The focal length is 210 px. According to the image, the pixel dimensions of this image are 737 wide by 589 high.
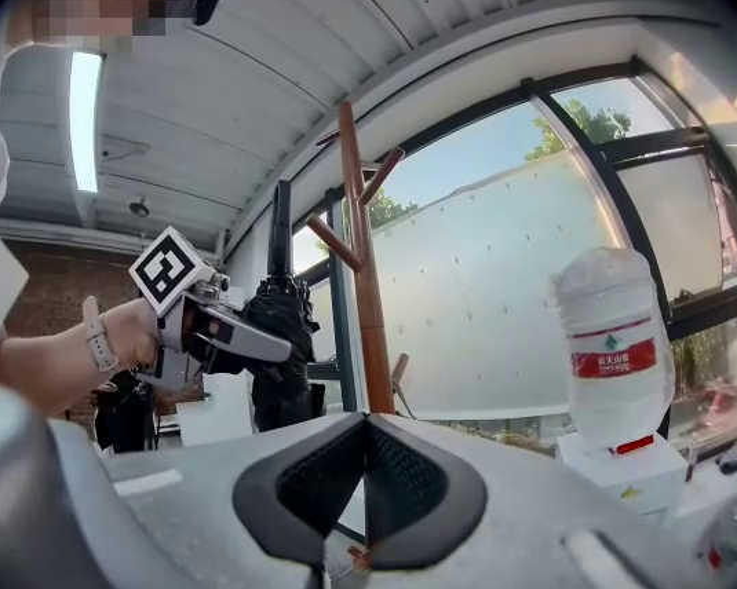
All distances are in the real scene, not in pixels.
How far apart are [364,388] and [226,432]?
127.5 centimetres

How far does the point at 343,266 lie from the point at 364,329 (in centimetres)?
137.0

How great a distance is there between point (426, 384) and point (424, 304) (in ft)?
1.500

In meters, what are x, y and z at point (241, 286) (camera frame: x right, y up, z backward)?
(-1.414, 0.103, -2.121)

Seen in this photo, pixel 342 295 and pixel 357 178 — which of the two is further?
pixel 342 295

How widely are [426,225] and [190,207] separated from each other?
2536 mm

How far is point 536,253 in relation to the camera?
83.2 centimetres

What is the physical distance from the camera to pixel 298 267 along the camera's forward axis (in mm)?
2165

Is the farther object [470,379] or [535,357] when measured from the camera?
[470,379]

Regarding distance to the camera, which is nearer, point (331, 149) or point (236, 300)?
point (331, 149)

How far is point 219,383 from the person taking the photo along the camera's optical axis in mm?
1438

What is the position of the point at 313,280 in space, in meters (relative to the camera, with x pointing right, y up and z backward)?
(-0.491, 0.132, -1.823)

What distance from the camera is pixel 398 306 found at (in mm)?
1276

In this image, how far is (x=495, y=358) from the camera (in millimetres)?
887

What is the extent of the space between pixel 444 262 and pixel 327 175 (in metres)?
1.219

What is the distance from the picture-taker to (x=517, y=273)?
0.882 metres

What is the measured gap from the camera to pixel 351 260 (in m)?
0.255

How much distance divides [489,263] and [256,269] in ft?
6.742

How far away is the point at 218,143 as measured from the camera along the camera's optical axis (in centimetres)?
132.4

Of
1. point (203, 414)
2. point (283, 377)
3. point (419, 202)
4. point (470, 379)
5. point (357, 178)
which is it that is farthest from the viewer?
point (203, 414)

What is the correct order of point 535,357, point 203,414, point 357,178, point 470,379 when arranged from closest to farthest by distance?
1. point 357,178
2. point 535,357
3. point 470,379
4. point 203,414

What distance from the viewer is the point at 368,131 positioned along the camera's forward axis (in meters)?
1.245

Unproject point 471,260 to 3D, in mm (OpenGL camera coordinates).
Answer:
(544, 184, -1034)
